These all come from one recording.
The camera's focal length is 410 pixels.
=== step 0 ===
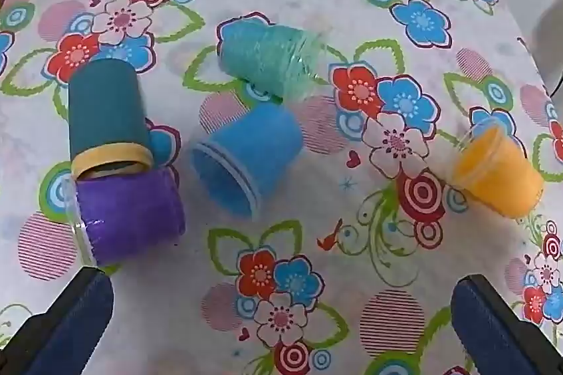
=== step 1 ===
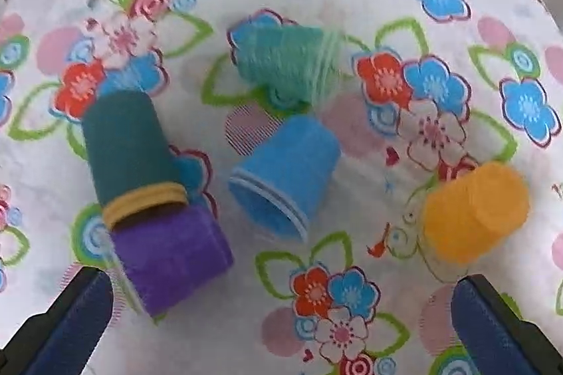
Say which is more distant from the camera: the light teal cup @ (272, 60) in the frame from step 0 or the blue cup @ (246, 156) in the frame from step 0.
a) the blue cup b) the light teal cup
b)
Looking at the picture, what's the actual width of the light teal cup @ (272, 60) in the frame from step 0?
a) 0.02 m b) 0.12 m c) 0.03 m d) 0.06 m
d)
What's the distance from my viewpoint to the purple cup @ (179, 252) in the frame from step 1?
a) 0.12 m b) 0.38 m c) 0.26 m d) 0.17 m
c)
